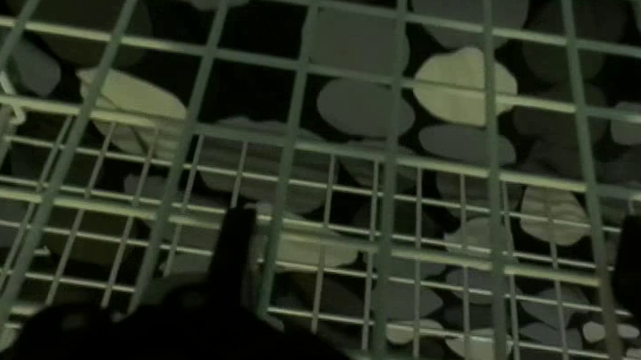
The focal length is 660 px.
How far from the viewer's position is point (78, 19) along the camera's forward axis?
0.33 metres

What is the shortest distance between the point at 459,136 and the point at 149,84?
0.17 metres

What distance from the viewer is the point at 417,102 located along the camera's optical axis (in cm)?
35.5

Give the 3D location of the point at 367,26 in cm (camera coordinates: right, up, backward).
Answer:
(2.3, 7.6, -32.1)

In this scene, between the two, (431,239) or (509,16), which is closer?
(509,16)

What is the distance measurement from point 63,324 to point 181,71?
25.9cm

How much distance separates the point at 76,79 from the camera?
1.167 ft

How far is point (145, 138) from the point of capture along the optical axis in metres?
0.38

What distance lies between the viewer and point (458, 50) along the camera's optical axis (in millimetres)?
325

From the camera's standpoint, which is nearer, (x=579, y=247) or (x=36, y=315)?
(x=36, y=315)

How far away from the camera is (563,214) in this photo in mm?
402

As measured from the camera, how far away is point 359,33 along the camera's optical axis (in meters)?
0.32

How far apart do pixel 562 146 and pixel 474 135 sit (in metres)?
0.05

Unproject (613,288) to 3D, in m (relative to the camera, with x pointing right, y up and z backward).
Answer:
(0.071, -0.026, -0.161)

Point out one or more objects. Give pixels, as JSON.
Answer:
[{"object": "mesh", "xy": [306, 49]}]

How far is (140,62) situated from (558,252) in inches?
11.08

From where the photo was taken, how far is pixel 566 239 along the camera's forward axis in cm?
41.7
